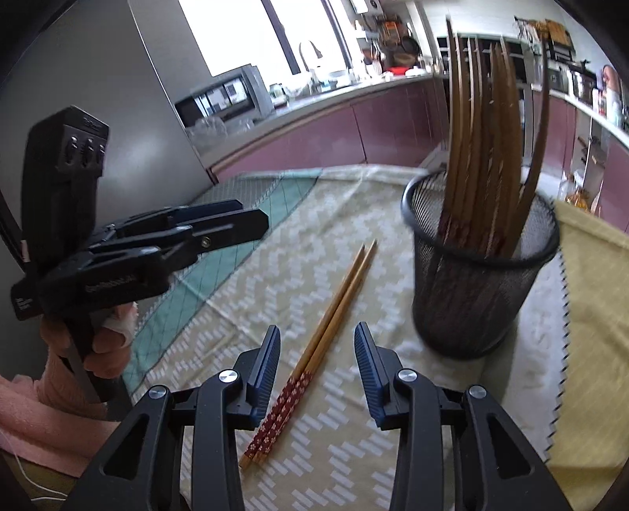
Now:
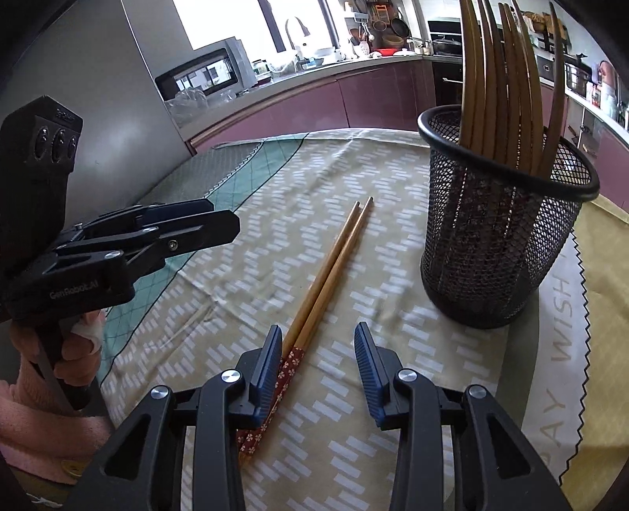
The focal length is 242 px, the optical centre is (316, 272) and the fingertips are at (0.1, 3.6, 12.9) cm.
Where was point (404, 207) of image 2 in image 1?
[404, 250]
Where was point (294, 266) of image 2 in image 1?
[307, 303]
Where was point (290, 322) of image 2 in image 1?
[302, 351]
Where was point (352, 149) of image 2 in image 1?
[361, 190]
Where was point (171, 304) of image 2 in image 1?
[201, 330]
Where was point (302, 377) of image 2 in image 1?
[310, 394]
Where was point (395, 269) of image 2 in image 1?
[390, 308]
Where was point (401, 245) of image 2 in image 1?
[398, 286]
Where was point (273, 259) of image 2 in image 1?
[289, 295]
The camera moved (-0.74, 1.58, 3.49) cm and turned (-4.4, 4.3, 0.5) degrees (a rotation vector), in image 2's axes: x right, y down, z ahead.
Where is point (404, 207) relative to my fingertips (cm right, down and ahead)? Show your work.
In image 1: (404, 250)
Lens distortion: too large to triangulate
Depth ≈ 19.1 cm
Right of the camera ≈ 7.6 cm
Down from the camera ≈ -5.5 cm
From the fingertips = (right, down, depth) − fingertips = (7.6, -5.5, 19.1) − (0.1, 3.6, 12.9) = (7.5, -9.1, 6.2) cm
Is that point where the fingertips would close? no
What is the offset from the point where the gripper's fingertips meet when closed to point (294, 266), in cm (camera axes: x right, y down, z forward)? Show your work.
In image 1: (307, 303)
Lens distortion: small
Without the rotation = (307, 303) rotated by (4.4, -4.3, -0.5) degrees = (289, 285)
Shift in y = 285 − 266 = 19 px
Pixels from centre = 285 − 272 = 13 px
Depth = (focal length × move down − pixels from centre × move ahead) ÷ shift = (242 × 1.58 − 13 × 3.49) ÷ 19 = (382.36 − 45.37) ÷ 19 = 336.99 ÷ 19 = 17.7 cm
Right of the camera = (x − centre x) × depth ÷ focal length = (294 − 316) × 17.7 ÷ 242 = -1.6 cm
Down from the camera = (y − centre y) × depth ÷ focal length = (266 − 272) × 17.7 ÷ 242 = -0.4 cm
From the fingertips = (right, down, depth) − fingertips = (-1.6, -0.4, 17.7) − (0.1, 3.6, 12.9) = (-1.7, -4.0, 4.8) cm
Is that point where the fingertips would close? no
